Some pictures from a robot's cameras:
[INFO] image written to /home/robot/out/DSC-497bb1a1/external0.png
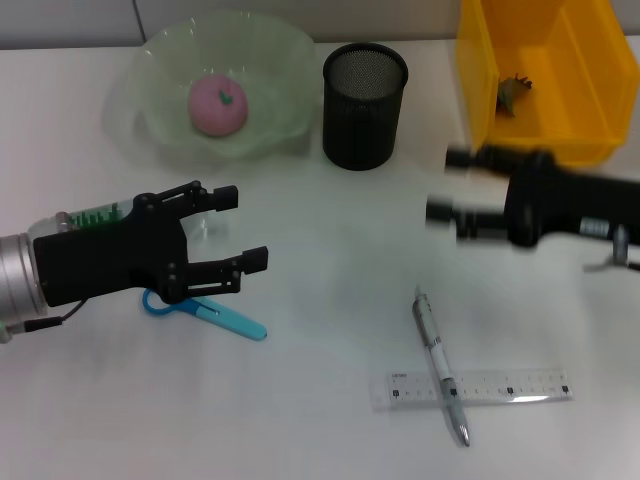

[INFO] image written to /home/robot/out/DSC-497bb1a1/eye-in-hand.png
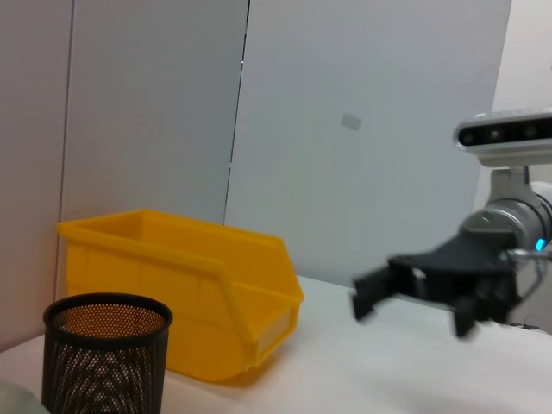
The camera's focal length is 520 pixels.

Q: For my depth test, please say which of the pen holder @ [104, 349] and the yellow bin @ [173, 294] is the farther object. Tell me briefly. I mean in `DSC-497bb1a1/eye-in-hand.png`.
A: I think the yellow bin.
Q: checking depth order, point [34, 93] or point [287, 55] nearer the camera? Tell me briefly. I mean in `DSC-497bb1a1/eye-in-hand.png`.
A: The closer one is point [34, 93].
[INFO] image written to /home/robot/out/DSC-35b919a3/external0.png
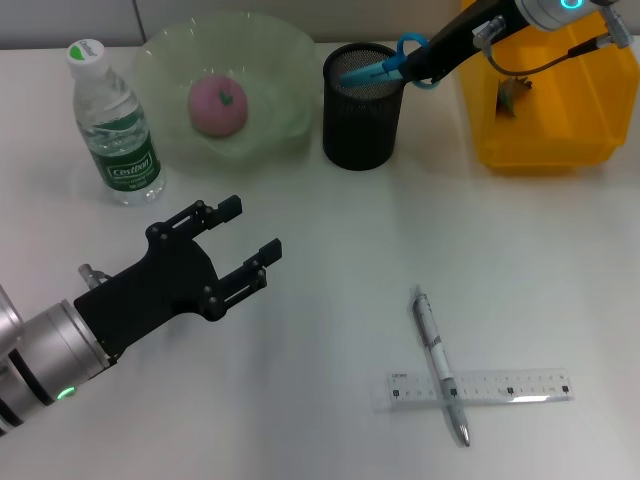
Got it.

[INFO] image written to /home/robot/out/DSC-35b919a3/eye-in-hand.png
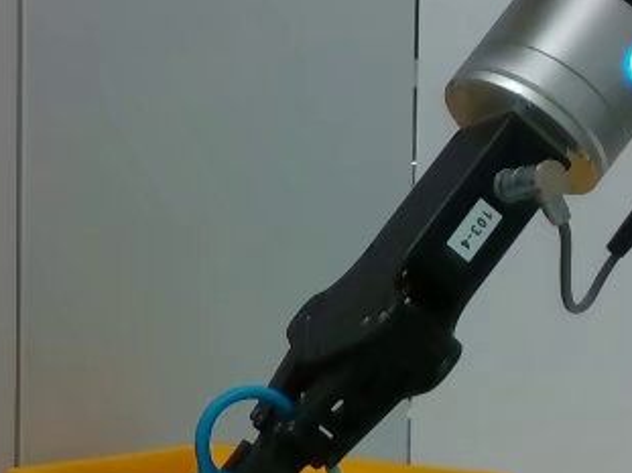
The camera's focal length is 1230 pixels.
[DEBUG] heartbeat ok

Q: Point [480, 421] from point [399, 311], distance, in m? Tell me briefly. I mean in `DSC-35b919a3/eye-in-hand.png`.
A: ~0.53 metres
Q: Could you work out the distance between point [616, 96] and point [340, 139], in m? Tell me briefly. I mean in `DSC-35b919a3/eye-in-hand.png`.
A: It comes to 0.44 metres.
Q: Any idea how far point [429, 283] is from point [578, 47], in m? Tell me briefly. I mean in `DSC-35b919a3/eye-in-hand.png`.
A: About 0.09 metres, straight-line.
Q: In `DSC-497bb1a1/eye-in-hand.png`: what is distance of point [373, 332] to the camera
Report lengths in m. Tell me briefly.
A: Estimated at 0.66 metres.
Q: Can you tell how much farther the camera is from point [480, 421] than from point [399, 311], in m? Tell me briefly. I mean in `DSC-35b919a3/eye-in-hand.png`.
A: Point [480, 421] sits 0.51 metres further back.
